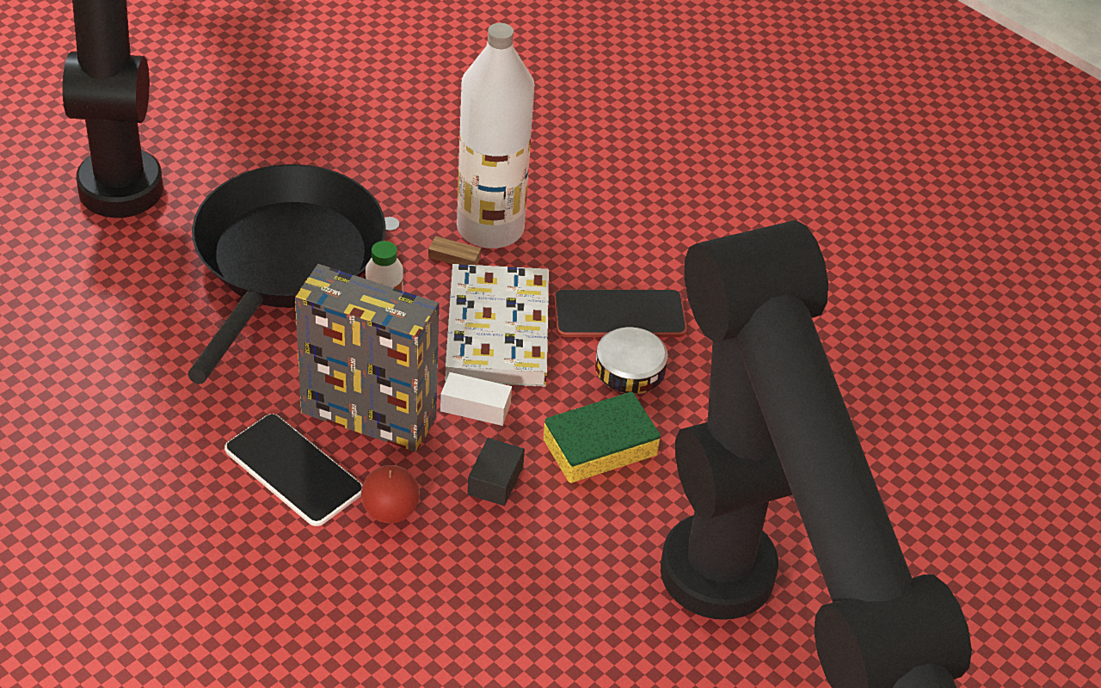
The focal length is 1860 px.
**Question:** What's the camera depth reading for the book seen at (498, 324) (m)?
**Answer:** 2.25

**Question:** Check whether the distance from the camera to the spot at (122, 80) is below 1 m. (yes/no)
**Answer:** no

**Question:** What's the spatial distance between the book seen at (498, 324) and the phone seen at (618, 312) (m)?
**Answer:** 0.16

**Question:** How much extra depth does the spot at (439, 46) have over the bottle seen at (495, 144) (m)?
**Answer:** 0.41

**Question:** i need the depth for the phone seen at (618, 312)
Give it in m.
**Answer:** 2.31

**Question:** depth from camera for the spot at (502, 302)
Give it in m.
**Answer:** 2.28

**Question:** Could you check if the spot at (304, 237) is closer to the camera than 4 m? (yes/no)
**Answer:** yes

**Question:** How far is the bottle seen at (495, 144) from the spot at (439, 46) (m)?
**Answer:** 0.46

